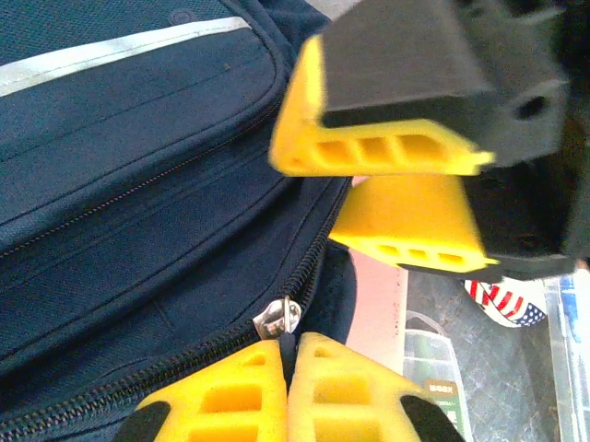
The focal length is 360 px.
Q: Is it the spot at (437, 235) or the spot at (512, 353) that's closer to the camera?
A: the spot at (437, 235)
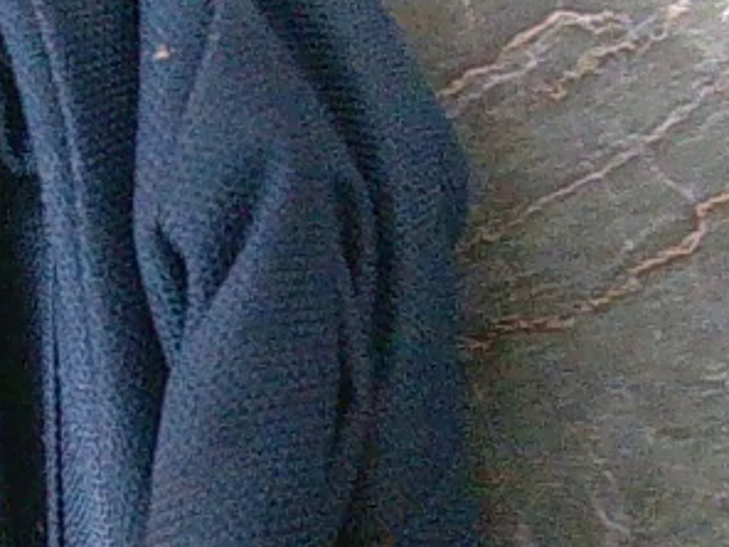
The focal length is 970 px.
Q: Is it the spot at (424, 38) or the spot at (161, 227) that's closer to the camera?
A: the spot at (161, 227)
